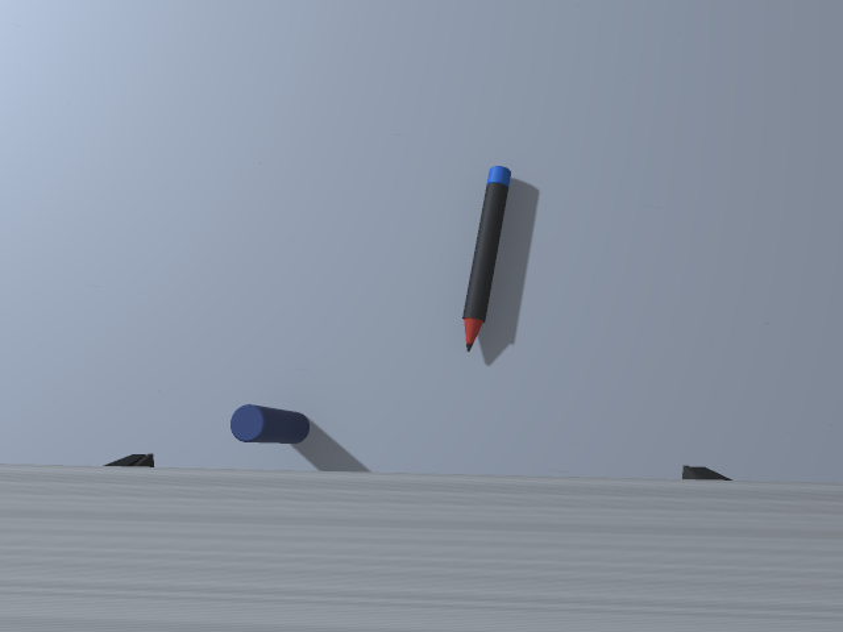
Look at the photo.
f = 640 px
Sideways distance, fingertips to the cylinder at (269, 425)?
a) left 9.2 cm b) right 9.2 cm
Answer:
a
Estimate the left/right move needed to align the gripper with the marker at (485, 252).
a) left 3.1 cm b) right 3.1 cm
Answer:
b
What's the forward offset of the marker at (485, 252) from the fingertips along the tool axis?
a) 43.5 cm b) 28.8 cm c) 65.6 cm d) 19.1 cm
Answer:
b
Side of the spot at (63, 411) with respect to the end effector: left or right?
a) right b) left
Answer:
b
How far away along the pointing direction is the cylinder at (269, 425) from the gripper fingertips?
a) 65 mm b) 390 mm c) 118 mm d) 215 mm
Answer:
d
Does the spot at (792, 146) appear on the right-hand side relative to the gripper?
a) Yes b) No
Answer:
a
